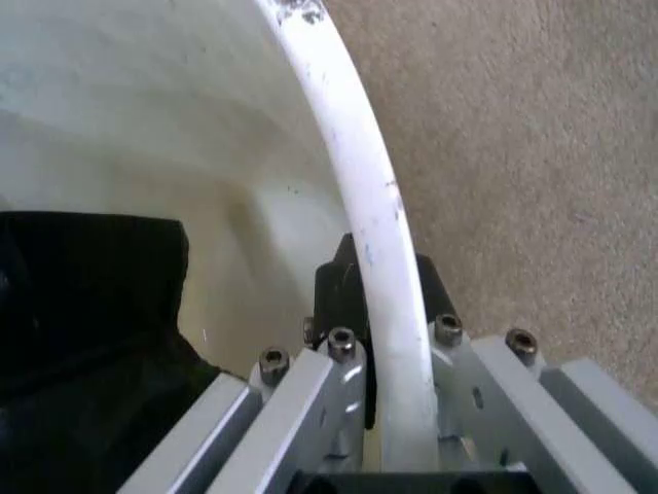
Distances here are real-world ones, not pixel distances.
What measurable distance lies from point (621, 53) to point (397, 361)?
35.7cm

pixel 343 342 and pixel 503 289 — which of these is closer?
pixel 343 342

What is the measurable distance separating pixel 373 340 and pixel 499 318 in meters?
0.27

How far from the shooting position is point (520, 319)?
309 millimetres

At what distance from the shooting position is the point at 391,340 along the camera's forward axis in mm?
88

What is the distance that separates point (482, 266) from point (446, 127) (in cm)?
10.8

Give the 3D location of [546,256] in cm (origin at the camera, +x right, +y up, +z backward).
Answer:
(20.5, -0.5, -30.7)

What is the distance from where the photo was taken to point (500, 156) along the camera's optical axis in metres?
0.32

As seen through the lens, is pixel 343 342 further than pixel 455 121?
No

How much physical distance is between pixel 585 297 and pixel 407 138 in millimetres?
196

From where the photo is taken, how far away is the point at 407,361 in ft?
0.29

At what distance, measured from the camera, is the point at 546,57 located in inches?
12.24

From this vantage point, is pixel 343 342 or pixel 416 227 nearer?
pixel 343 342

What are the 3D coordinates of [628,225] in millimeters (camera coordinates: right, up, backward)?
(268, 15, -292)

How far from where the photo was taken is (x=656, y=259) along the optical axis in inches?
11.22

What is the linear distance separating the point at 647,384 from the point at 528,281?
109 mm

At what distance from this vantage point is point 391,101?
0.35 meters

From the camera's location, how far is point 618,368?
28.7 centimetres

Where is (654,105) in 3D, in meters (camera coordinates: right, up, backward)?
(0.288, 0.094, -0.289)

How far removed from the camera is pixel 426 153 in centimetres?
33.6

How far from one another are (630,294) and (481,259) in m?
0.12
